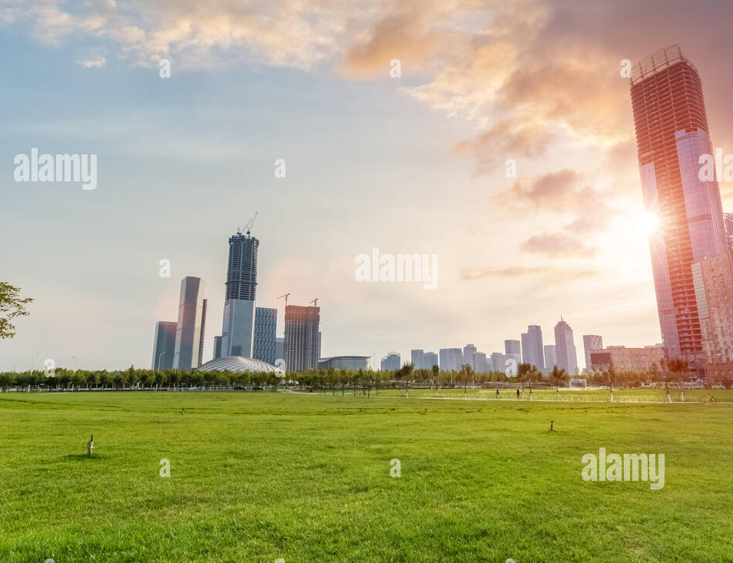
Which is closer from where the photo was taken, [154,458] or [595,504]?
[595,504]

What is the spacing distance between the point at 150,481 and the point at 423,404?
158 feet

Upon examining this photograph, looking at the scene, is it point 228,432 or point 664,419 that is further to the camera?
point 664,419

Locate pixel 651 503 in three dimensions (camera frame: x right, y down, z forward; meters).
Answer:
(8.70, 6.83, 11.93)

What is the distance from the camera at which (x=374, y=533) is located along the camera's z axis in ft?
32.5

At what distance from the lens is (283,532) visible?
1006 centimetres

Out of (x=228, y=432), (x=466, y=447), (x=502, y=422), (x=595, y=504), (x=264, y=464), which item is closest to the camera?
(x=595, y=504)

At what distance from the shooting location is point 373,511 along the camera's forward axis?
1152 centimetres

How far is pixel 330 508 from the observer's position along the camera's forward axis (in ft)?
39.0

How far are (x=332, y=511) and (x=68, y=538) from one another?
20.0 feet

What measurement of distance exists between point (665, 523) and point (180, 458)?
1825 cm

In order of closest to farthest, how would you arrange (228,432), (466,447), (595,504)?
1. (595,504)
2. (466,447)
3. (228,432)

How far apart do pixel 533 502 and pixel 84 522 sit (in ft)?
40.0

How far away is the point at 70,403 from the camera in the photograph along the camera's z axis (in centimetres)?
6152

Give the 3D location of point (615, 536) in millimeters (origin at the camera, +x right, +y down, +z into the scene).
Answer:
(6062, 6252, 9532)

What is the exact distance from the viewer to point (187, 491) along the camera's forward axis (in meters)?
13.8

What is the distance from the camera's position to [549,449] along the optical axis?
20.0 meters

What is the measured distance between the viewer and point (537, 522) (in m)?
10.4

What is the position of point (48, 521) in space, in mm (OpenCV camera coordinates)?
(-8081, 6211, 11124)

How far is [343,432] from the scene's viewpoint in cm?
2683

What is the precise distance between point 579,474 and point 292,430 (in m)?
18.4

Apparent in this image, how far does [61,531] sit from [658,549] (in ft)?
45.7

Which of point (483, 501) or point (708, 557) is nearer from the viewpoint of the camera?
point (708, 557)
